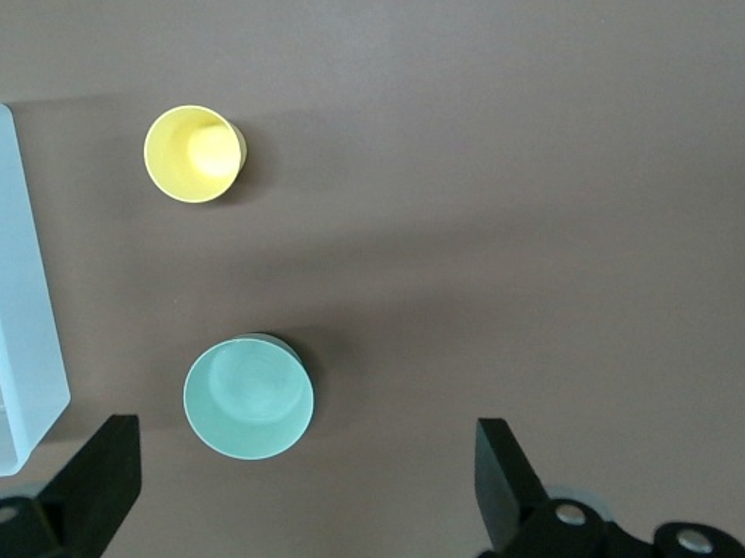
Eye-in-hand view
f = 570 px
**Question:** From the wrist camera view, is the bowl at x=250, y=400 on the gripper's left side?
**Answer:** Yep

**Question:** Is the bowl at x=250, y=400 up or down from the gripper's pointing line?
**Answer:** Down.

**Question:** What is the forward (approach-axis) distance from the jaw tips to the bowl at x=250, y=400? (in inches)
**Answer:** 14.9 inches.

